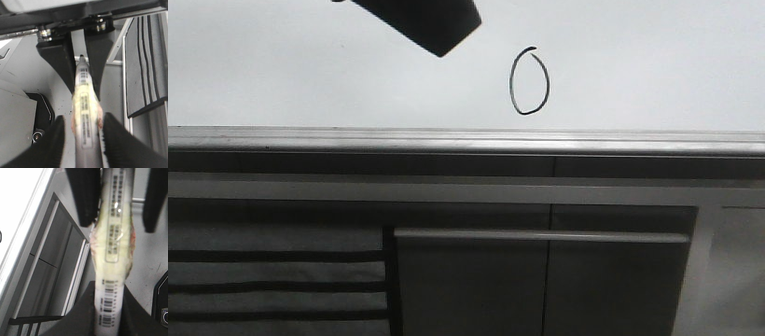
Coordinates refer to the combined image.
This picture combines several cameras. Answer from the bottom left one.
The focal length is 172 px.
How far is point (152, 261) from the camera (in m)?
1.057
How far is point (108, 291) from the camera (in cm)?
7.7
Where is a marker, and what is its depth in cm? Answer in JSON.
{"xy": [112, 237], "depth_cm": 7.1}
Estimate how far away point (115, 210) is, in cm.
6.9
